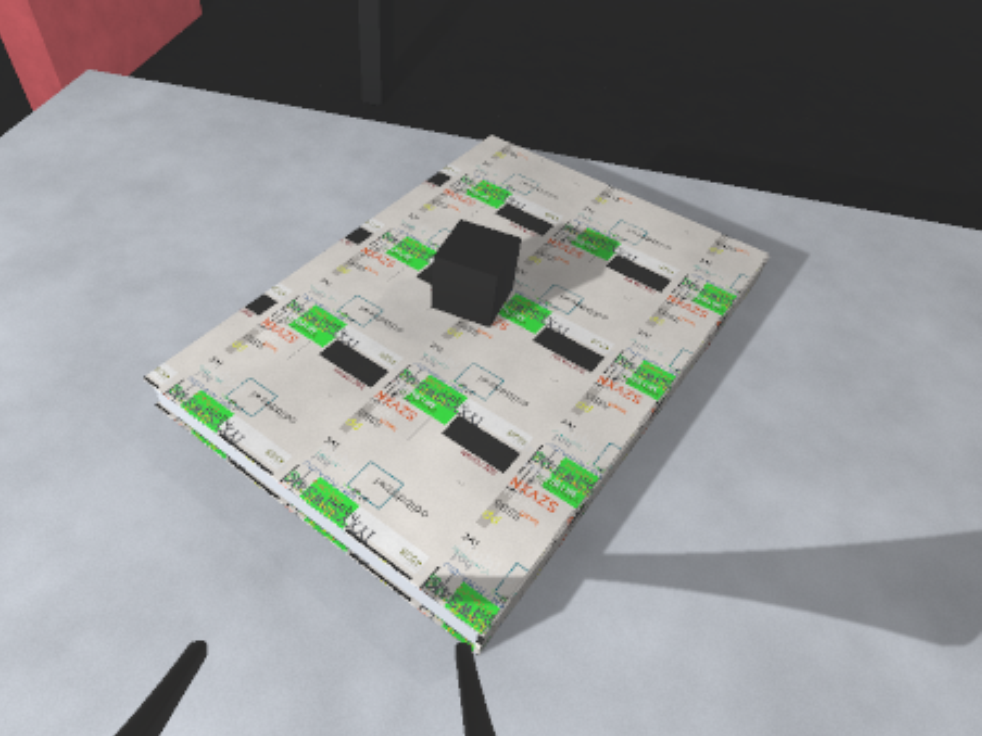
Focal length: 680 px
how much left or right till im lined up with the surface at x=405, y=302
right by 17 millimetres

sideways + vertical offset from gripper axis to the cube
right by 46 millimetres; up by 102 millimetres

Distance from the end of the fingers to the book, please.
122 millimetres

Could you tell me the side and height adjustment to line the gripper up with the surface at x=127, y=229?
left by 129 millimetres; up by 131 millimetres

Robot, how far forward along the gripper's pointing direction is the cube from your fingertips?
117 millimetres

Looking at this wrist-camera photo, should the end effector go up or down to be pointed right at the surface at x=405, y=302?
up

In this picture, how far from the camera is the surface at x=127, y=229?
358 millimetres

